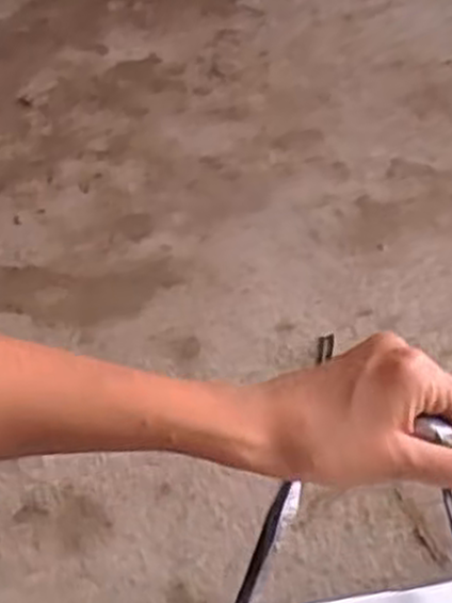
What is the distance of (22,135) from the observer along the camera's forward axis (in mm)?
876

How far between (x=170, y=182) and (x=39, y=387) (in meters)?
0.508

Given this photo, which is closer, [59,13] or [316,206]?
[316,206]

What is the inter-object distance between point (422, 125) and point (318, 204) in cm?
16.3

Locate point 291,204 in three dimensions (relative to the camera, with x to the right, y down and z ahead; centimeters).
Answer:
(6.3, -9.6, 82.0)

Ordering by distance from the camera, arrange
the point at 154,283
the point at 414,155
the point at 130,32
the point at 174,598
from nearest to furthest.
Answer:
1. the point at 174,598
2. the point at 154,283
3. the point at 414,155
4. the point at 130,32

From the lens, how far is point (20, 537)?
63.3 cm

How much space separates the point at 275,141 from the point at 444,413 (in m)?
0.534

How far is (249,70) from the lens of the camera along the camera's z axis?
93.0 cm

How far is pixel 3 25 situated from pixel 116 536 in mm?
647

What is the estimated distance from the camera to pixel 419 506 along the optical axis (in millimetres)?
641

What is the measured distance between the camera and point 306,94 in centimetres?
92.3

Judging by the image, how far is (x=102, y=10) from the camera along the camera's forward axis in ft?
3.284

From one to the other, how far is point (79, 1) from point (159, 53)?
0.472ft

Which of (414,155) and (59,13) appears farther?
(59,13)

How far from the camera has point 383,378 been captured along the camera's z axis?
370 mm

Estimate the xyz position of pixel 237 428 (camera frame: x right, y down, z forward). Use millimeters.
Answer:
(4, 52, 364)

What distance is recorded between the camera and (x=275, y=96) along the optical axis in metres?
0.909

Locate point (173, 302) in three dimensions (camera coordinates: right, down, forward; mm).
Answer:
(-47, -1, 751)

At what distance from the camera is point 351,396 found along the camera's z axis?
36.9cm

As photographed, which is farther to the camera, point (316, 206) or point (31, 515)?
point (316, 206)

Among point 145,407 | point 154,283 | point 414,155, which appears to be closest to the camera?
point 145,407

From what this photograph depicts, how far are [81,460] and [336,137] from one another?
0.423 meters
